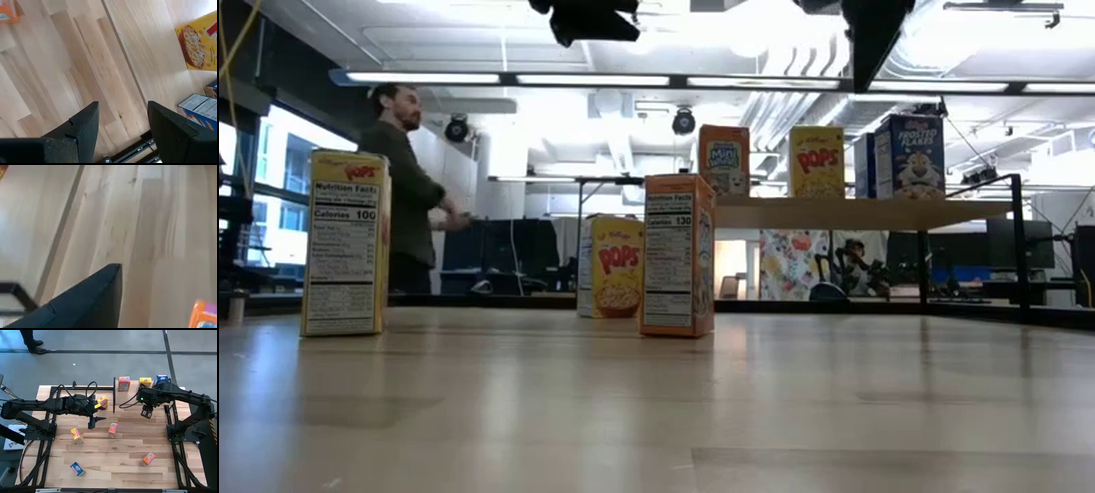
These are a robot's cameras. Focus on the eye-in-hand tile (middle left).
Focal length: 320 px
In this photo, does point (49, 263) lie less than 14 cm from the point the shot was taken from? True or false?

false

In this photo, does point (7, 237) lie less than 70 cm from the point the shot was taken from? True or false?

true

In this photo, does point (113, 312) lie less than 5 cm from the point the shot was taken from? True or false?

false

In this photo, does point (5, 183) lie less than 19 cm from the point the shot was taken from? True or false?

false

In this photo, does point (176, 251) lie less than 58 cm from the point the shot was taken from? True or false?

true

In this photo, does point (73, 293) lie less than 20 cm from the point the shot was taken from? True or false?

true

